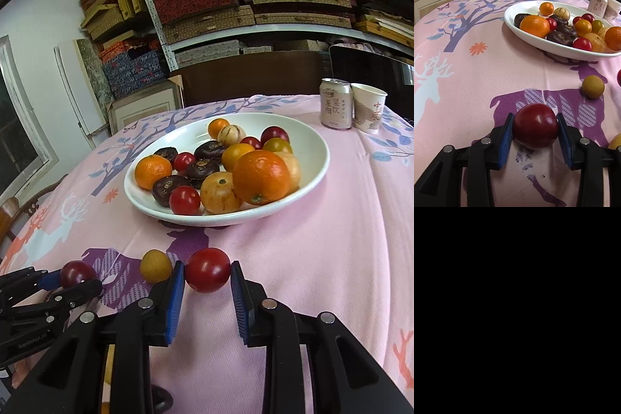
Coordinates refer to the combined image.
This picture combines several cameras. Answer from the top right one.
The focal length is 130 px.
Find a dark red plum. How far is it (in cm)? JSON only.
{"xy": [536, 126], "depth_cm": 9.5}
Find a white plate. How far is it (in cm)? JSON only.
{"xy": [534, 38], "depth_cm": 16.1}
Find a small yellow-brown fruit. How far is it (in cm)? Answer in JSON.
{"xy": [593, 86], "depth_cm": 14.3}
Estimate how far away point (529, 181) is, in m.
0.092
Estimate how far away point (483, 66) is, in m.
0.171
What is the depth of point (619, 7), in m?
0.326
